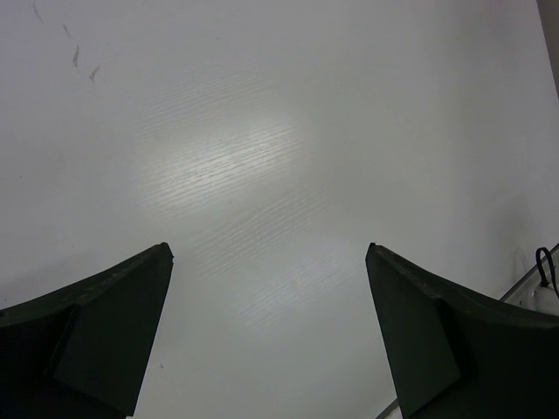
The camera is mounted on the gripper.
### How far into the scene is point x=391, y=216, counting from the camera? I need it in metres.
It's roughly 0.44 metres from the lens.

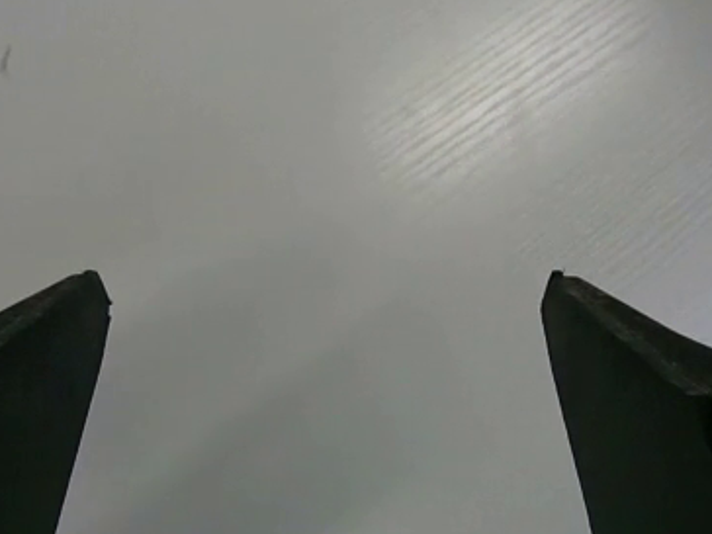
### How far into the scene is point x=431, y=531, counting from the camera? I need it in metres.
It's roughly 0.35 metres from the lens.

